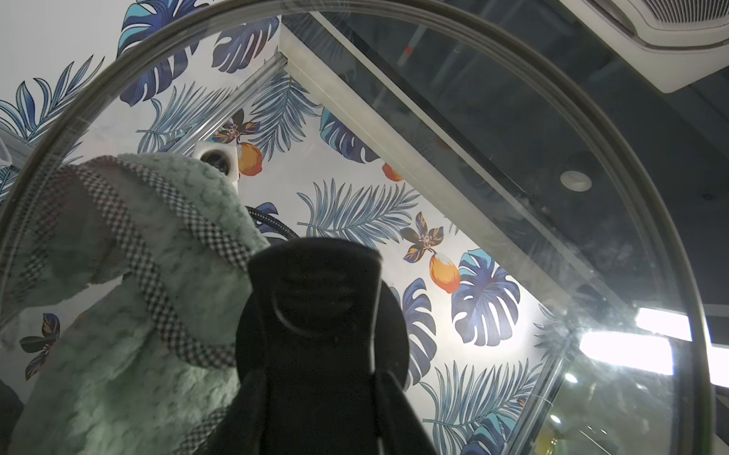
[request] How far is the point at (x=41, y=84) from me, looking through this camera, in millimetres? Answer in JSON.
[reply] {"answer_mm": 355}
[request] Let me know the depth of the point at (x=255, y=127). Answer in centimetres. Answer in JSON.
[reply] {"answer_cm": 80.1}
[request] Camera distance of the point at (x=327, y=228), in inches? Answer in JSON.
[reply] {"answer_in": 31.4}
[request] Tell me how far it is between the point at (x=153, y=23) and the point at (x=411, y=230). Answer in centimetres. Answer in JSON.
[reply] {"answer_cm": 67.7}
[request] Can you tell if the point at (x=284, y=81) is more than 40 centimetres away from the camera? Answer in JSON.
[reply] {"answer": true}
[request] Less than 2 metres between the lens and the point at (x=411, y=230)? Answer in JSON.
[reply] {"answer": true}
